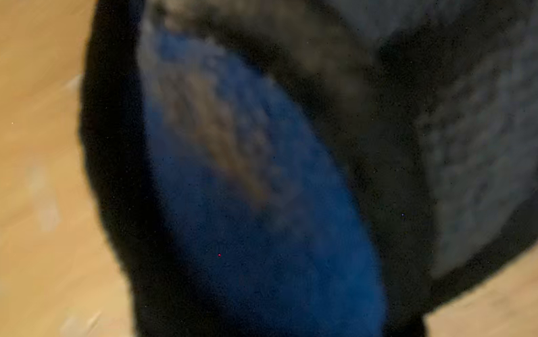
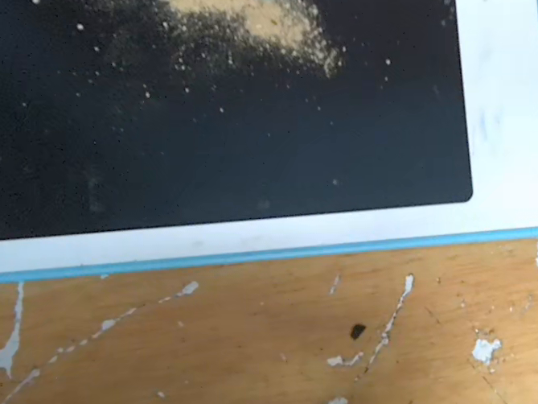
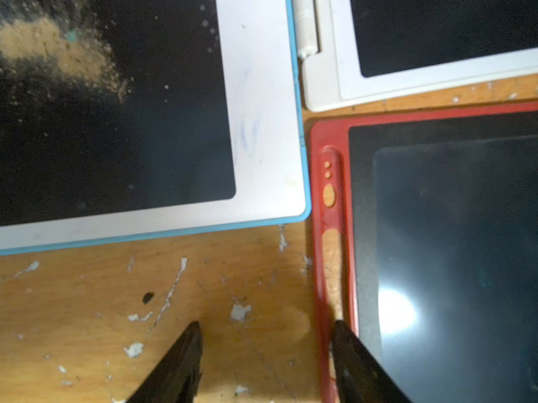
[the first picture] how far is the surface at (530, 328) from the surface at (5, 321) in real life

22.3 centimetres

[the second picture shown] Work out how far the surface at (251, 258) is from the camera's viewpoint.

17.5 centimetres

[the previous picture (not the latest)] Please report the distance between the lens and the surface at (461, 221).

16.0 centimetres

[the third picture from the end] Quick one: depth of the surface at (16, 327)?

21.0 centimetres

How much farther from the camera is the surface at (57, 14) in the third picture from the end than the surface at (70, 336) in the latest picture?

8.8 centimetres

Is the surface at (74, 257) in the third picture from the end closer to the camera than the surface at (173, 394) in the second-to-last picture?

no

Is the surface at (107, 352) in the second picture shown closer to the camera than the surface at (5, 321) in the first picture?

yes

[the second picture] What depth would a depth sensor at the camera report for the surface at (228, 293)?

17.6 centimetres

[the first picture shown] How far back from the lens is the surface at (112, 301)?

20.5 centimetres

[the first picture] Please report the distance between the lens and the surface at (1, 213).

20.1 centimetres

